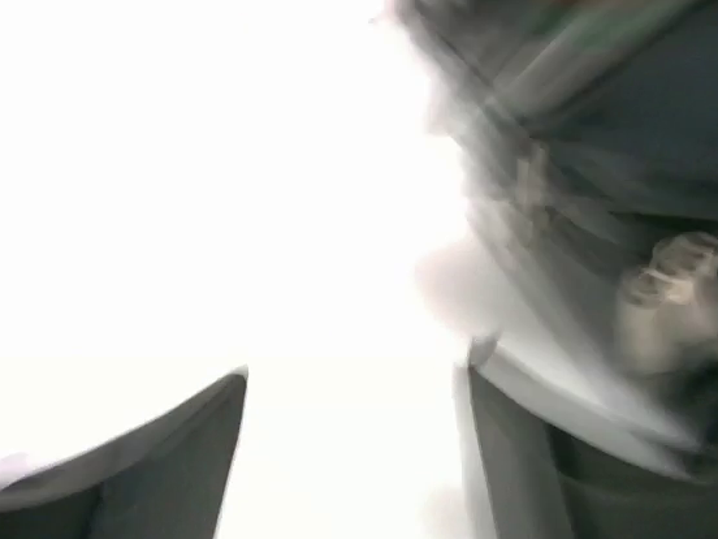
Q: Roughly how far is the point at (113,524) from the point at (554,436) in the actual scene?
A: Approximately 6 cm.
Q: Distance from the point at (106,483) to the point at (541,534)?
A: Approximately 6 cm.
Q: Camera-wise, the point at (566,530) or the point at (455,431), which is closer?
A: The point at (566,530).
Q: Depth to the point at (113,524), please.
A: Approximately 7 cm.
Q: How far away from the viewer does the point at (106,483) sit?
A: Approximately 7 cm.
